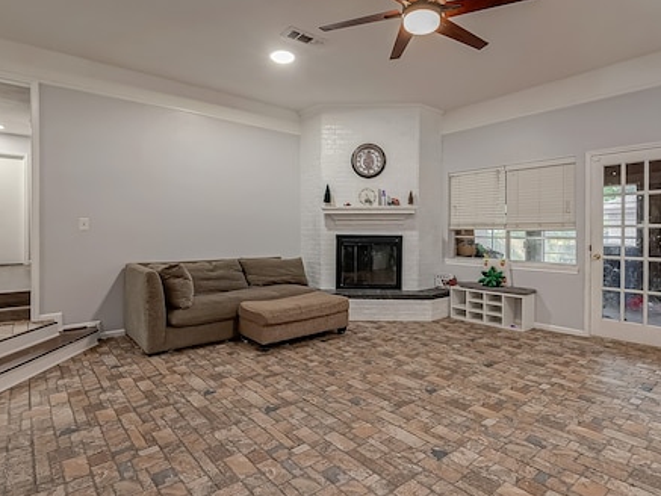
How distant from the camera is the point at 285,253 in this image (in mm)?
5827

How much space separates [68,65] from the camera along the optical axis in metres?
4.27

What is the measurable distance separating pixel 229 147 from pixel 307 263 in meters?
1.89

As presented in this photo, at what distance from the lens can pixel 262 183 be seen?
5.61 meters

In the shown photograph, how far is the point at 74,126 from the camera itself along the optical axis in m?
4.37

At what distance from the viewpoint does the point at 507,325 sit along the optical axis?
464 centimetres

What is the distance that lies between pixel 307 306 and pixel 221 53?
8.67 feet

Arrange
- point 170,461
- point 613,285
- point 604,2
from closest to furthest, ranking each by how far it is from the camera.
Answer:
1. point 170,461
2. point 604,2
3. point 613,285

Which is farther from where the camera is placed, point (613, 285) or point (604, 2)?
point (613, 285)

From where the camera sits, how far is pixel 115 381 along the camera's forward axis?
335 cm

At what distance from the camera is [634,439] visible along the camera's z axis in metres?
2.15

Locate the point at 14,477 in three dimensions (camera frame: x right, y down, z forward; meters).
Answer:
(-1.49, 1.09, 2.14)

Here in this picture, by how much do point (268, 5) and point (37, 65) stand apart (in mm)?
2553

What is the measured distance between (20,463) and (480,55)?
14.7 feet

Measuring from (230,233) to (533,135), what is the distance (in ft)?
13.1

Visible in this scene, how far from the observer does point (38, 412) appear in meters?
2.86

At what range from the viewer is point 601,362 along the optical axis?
337 cm

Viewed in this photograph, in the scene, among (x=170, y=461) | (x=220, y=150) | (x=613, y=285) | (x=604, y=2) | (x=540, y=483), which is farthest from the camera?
(x=220, y=150)

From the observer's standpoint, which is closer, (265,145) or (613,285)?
(613,285)

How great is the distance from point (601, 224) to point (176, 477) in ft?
14.4

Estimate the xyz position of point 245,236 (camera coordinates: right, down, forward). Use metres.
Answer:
(-1.09, -0.16, 5.49)

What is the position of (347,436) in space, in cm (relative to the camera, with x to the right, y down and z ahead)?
(11, 108, 235)

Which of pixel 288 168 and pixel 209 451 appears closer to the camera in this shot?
pixel 209 451
